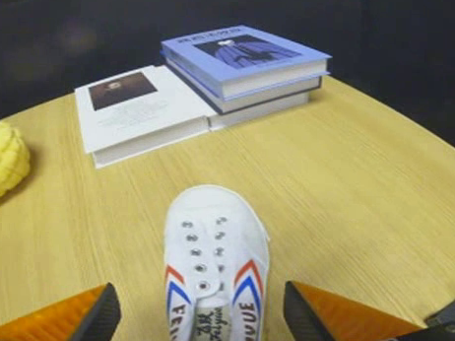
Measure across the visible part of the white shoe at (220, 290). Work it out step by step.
Actual size: about 6.2 cm
Edges: (165, 290), (264, 290)
Apparent size = 264 - 165 = 99 px
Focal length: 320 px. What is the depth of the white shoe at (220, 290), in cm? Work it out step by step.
Depth = focal length * actual size / apparent size = 320 * 6.2 / 99 = 20.0 cm
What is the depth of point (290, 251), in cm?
26.9
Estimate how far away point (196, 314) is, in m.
0.173
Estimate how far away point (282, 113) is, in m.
0.436
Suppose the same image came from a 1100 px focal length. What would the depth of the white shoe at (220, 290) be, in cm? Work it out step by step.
Depth = focal length * actual size / apparent size = 1100 * 6.2 / 99 = 68.9 cm
